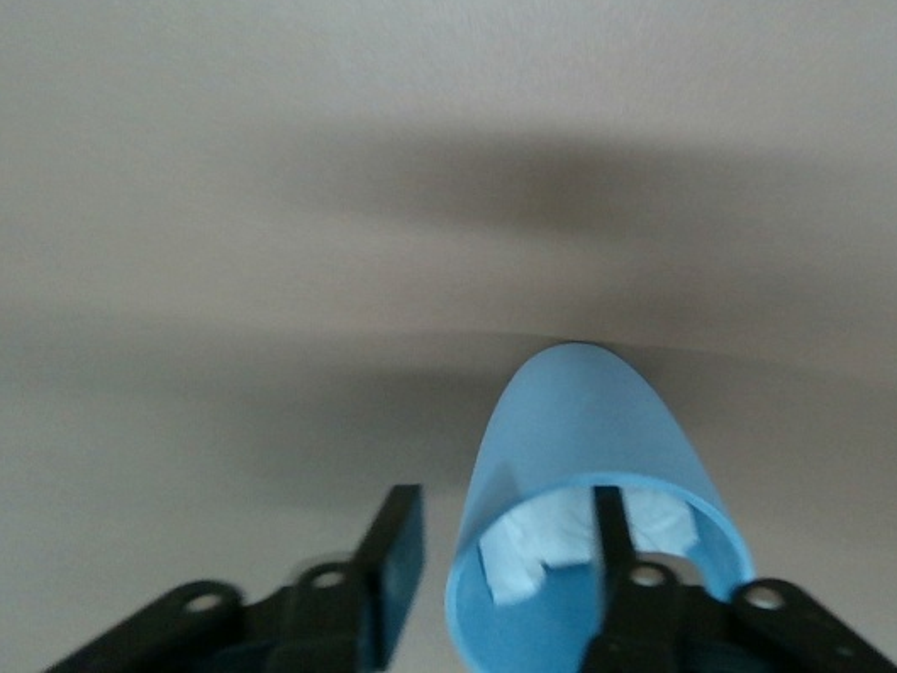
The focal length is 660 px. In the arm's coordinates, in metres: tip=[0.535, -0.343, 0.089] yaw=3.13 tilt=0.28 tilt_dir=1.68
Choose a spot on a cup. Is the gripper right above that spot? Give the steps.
Cup: at (575, 428)
Spot straight below the gripper: (506, 458)
Offset right in the picture ≈ 0.020 m
Offset up in the picture ≈ 0.010 m
Picture right, in the arm's axes = (cos(yaw), sin(yaw)) = (cos(3.13), sin(3.13)) = (-1.000, 0.012)
Picture up, in the arm's axes = (-sin(yaw), cos(yaw)) = (-0.012, -1.000)
Move = offset right × picture right + offset up × picture up = 0.020 × (-1.000, 0.012) + 0.010 × (-0.012, -1.000) = (-0.020, -0.010) m
Goal = tip + move = (0.535, -0.343) + (-0.020, -0.010) = (0.515, -0.353) m
Length of the move = √((-0.020)² + (-0.010)²) = 0.022 m
Lined up (within 0.02 m)? 0.022 ≥ 0.02, so no
